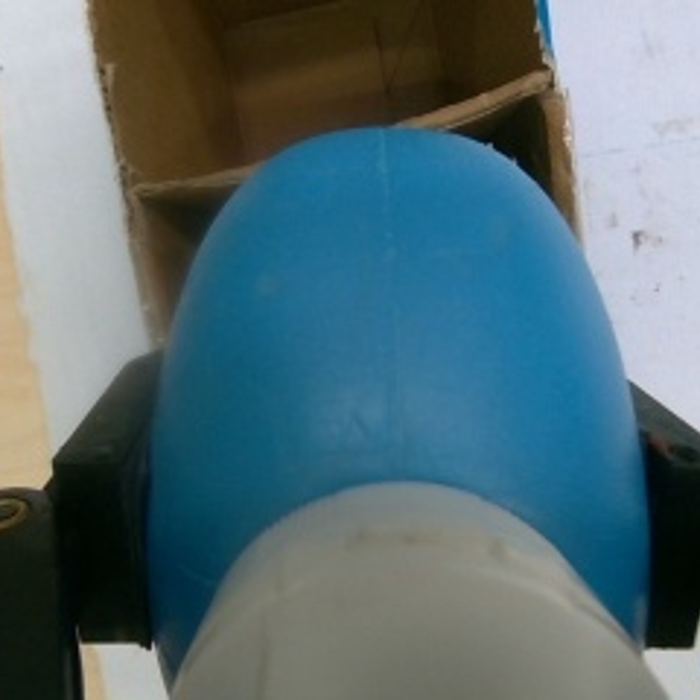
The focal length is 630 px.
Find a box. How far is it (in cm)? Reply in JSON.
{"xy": [234, 77], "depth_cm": 29.2}
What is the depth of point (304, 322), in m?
0.074
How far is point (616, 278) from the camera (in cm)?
29.0
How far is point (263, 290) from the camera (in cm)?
7.8
